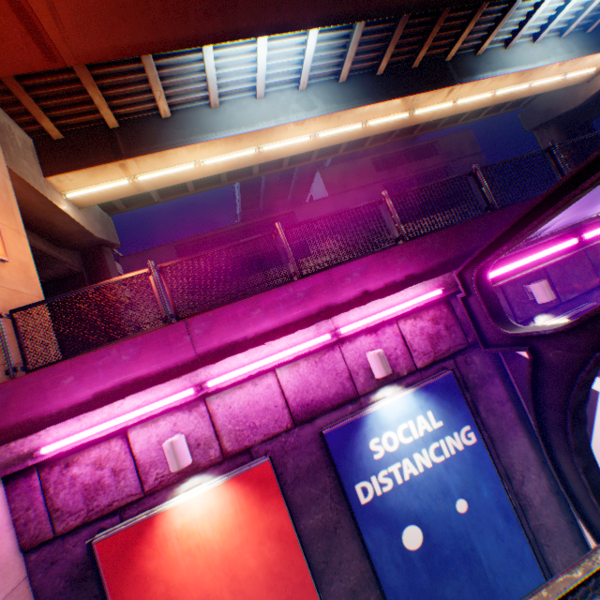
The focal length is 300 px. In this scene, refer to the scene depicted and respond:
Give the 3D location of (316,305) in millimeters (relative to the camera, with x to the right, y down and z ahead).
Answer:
(298, 94, 5441)

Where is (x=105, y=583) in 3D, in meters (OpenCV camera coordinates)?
(-2.64, 3.85, 4.07)

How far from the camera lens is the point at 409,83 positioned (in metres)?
12.8

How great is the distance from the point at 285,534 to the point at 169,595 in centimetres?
173

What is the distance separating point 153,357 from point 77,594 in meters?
3.28

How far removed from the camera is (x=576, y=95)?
1827 cm

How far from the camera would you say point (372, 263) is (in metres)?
5.78

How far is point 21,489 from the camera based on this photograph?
13.8ft

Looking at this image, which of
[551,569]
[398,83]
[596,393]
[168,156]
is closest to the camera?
[551,569]

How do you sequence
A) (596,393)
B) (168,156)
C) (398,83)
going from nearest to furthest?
(596,393) → (168,156) → (398,83)

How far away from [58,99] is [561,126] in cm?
2795

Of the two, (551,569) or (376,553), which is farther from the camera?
(551,569)

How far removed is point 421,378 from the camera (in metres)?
5.49

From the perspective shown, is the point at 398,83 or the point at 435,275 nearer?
the point at 435,275

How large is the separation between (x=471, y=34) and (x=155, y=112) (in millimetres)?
13475

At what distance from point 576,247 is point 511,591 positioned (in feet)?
19.5

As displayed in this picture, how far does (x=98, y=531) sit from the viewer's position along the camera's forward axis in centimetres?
429

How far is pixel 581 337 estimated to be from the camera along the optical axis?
3.58 metres

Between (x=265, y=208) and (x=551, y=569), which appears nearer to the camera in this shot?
(x=551, y=569)

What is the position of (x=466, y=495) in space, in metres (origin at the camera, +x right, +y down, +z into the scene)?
(2.82, 3.31, 5.09)

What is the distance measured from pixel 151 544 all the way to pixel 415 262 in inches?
248

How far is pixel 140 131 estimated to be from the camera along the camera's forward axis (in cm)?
1043

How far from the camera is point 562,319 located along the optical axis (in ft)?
19.9
